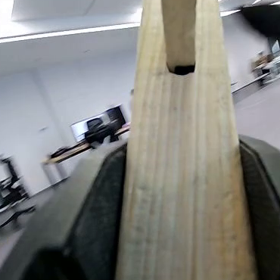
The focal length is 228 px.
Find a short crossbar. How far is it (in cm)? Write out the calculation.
Location: (177, 1)
Edge pixels: (162, 7), (195, 7)
Apparent span = 195 - 162 = 33 px
Physical span ≈ 1.1 cm
Depth = focal length · physical span / apparent span = 228 · 1.1 / 33 = 7.6 cm
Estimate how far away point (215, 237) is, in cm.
6.9
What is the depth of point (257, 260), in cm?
6.7
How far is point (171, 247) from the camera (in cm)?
7.0
